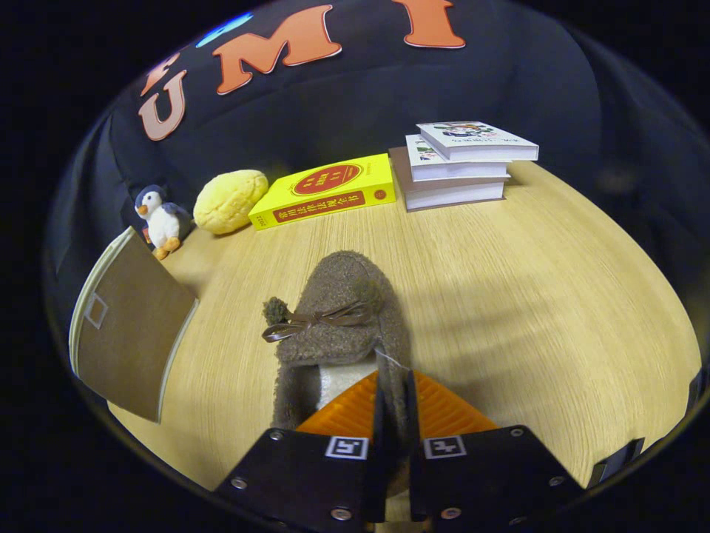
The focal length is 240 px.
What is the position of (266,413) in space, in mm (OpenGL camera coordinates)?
(-83, -139, -161)

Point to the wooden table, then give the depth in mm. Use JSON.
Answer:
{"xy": [546, 297], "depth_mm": 177}

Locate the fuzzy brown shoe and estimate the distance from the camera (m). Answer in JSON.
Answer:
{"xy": [343, 319], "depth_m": 0.149}

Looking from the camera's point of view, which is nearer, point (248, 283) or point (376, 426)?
point (376, 426)

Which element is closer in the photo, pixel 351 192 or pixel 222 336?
pixel 222 336

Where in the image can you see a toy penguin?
[160,216]

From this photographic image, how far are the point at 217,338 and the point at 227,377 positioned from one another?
2.61 inches

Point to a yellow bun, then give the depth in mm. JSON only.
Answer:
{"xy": [231, 199], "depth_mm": 407}

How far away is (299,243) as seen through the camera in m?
0.361

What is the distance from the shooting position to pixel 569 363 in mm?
120

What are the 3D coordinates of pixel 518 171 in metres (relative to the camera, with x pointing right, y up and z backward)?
(0.330, 0.238, -0.386)

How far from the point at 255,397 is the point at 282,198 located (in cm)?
37.5

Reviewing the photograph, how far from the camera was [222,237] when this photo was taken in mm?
474

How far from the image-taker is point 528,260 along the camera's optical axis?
218 mm

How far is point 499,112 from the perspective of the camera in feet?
1.468

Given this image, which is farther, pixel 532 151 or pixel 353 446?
pixel 532 151

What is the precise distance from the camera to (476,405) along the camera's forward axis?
12.7 centimetres

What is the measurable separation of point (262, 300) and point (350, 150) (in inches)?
20.30

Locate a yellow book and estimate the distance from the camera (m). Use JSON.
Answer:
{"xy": [327, 189], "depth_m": 0.395}

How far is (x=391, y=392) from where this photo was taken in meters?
0.112

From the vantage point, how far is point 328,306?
165mm

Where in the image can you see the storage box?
(129,333)

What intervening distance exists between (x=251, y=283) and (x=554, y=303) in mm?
358
